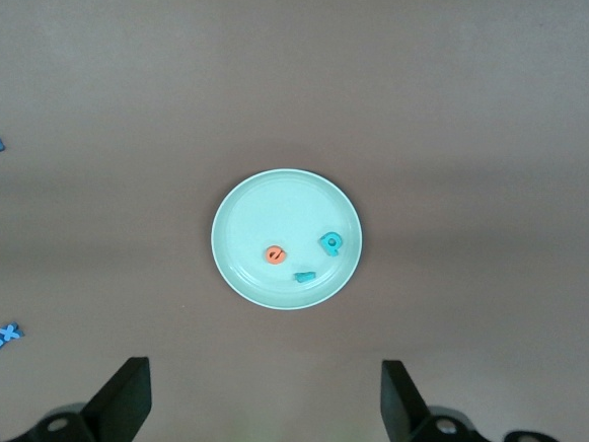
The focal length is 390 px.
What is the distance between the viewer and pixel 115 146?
50.4 cm

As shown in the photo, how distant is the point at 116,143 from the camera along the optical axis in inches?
19.79

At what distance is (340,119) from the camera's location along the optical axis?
19.46 inches

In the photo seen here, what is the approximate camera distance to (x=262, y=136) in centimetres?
50.1

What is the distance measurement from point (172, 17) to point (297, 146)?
209 mm

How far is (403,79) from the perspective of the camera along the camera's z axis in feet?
1.58

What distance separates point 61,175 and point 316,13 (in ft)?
1.26

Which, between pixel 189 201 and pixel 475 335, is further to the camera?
pixel 475 335

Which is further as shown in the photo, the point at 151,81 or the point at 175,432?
the point at 175,432

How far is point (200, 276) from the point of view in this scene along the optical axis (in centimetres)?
55.9

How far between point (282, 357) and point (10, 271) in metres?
0.41

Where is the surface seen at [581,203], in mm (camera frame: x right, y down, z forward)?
(390, -24, 527)

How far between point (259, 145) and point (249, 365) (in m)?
0.34

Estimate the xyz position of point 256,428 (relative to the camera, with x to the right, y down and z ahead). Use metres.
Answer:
(-0.062, 0.344, 0.643)

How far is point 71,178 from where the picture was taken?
1.694ft

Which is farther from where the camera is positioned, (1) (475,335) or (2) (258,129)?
(1) (475,335)

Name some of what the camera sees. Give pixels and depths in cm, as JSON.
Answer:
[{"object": "green plate", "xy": [264, 214], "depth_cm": 52.7}]

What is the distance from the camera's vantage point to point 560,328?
585 mm
